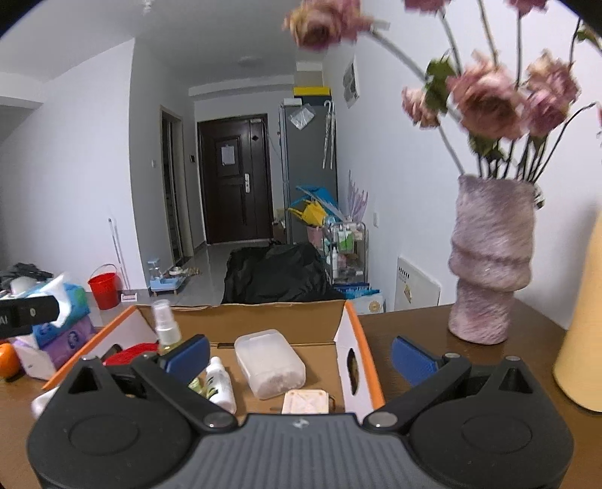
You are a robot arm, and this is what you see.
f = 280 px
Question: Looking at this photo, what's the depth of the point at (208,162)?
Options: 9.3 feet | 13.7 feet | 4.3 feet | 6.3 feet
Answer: 13.7 feet

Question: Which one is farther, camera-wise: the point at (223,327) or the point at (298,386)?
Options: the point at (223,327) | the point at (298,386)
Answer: the point at (223,327)

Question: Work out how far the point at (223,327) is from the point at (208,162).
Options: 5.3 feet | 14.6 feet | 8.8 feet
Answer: 14.6 feet

